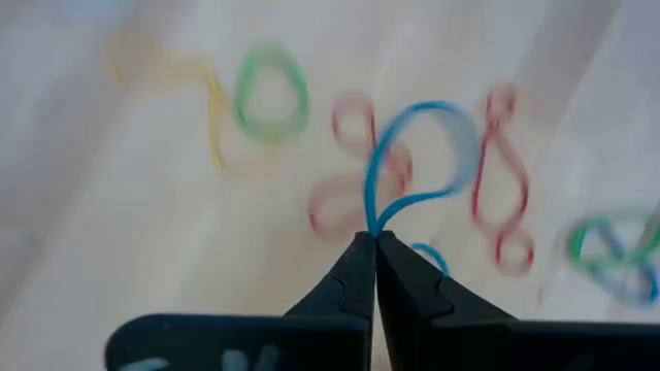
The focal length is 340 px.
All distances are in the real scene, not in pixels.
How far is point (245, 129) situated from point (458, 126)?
155 mm

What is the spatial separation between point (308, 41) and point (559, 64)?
0.623ft

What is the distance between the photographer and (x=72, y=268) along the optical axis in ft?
0.751

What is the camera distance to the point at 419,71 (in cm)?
24.6

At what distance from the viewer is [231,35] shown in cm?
24.1

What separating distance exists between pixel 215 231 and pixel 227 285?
0.129ft

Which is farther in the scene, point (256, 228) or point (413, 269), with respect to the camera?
point (256, 228)

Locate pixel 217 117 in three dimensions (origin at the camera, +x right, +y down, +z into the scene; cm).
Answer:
(-8.3, -5.1, 23.8)

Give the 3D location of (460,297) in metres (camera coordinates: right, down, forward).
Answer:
(0.025, 0.021, 0.064)

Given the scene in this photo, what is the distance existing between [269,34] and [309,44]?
30 mm

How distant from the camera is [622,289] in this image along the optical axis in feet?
0.802

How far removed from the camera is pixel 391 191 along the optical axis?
0.789 feet

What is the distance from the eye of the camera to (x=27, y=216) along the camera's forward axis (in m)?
0.229

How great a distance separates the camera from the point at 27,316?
0.226 meters

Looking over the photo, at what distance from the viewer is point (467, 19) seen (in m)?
0.249

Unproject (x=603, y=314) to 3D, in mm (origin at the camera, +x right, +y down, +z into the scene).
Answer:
(199, 93, 243)

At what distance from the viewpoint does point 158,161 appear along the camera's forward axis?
0.235m

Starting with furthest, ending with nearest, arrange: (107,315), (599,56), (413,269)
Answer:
(599,56) > (107,315) > (413,269)

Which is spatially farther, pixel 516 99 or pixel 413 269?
pixel 516 99

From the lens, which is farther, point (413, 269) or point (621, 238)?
point (621, 238)

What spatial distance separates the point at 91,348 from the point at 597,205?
0.377 metres

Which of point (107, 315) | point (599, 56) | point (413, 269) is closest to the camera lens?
point (413, 269)
